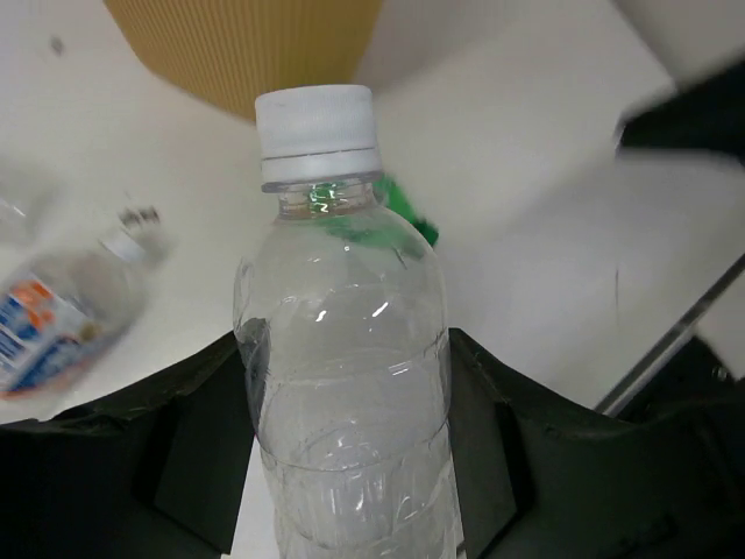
**Question:** Camera-to-white cap at (317, 131) range? A rough figure will do. Spell it out.
**Answer:** Eleven centimetres

**Question:** How wide is the white cap at (317, 131) where the fingers would close on it? A rough figure will do. Spell it out.
**Answer:** Three centimetres

